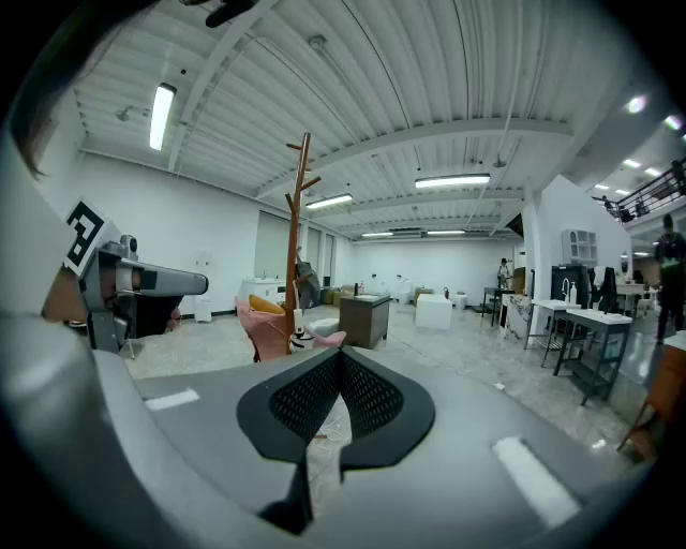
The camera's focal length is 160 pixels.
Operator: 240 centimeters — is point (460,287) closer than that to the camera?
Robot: No
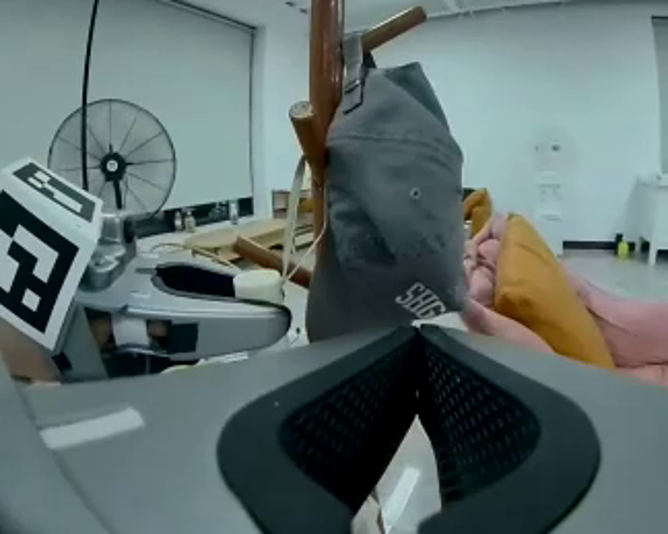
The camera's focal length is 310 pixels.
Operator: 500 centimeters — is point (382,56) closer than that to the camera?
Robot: Yes
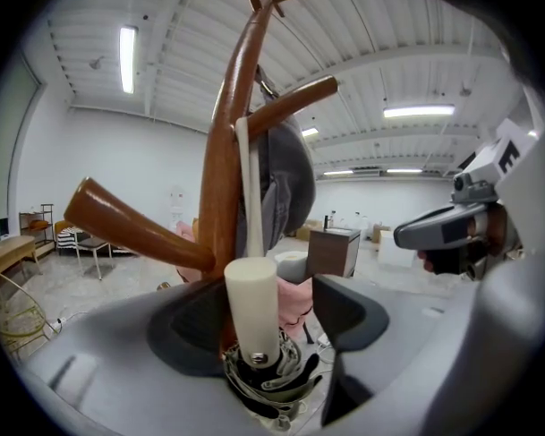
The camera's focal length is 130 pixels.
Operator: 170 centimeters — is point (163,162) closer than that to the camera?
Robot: No
